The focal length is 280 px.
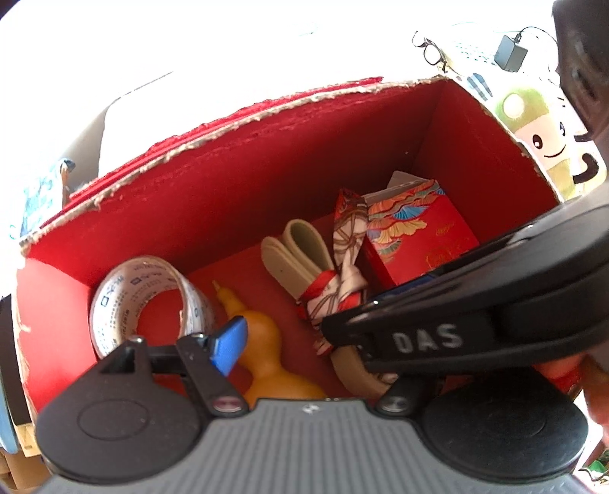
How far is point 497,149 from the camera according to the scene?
5.42 inches

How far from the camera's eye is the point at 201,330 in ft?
0.552

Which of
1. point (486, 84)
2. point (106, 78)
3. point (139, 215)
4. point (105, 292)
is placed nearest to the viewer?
point (139, 215)

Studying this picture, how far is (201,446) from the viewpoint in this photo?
1.65 inches

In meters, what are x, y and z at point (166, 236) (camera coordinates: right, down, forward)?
(-0.095, -0.010, 0.166)

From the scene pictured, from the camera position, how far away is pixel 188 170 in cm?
12.8

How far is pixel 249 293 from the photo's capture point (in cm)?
21.9

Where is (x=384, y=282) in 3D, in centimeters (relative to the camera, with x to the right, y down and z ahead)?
(4.8, 2.0, 18.7)

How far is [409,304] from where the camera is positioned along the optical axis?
70mm

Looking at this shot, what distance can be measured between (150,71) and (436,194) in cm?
47.3

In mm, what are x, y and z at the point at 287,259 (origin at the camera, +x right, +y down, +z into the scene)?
(-16, 4, 175)

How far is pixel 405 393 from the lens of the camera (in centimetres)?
6.4

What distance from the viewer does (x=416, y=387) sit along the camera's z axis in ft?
0.220

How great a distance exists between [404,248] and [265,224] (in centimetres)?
10.3

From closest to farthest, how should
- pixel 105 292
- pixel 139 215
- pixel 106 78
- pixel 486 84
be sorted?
pixel 139 215 → pixel 105 292 → pixel 486 84 → pixel 106 78

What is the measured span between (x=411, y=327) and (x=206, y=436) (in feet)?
0.177

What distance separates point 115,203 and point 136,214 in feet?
0.057

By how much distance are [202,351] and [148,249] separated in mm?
110

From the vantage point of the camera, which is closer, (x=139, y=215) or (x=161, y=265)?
(x=139, y=215)

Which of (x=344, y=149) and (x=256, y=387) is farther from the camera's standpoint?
(x=344, y=149)

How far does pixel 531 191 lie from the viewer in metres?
0.126

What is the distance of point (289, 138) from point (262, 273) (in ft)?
0.384

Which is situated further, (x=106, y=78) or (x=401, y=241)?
(x=106, y=78)
